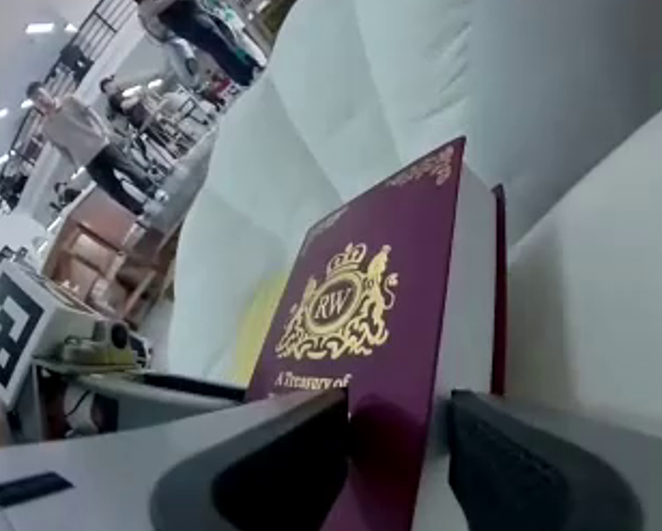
From where the picture was taken, the point at x=280, y=325 is about 156 millimeters away.
From where the picture was taken, the cover at x=347, y=321 is about 126 millimeters away.
From where the picture was taken, the point at x=188, y=385 is about 233 millimeters away.
From where the picture was taken, the point at x=630, y=342 is about 84 millimeters away.
From where the picture was taken, the point at x=641, y=147 is about 100 millimeters away.
From where the picture was taken, the point at x=587, y=108 is about 132 millimeters away.
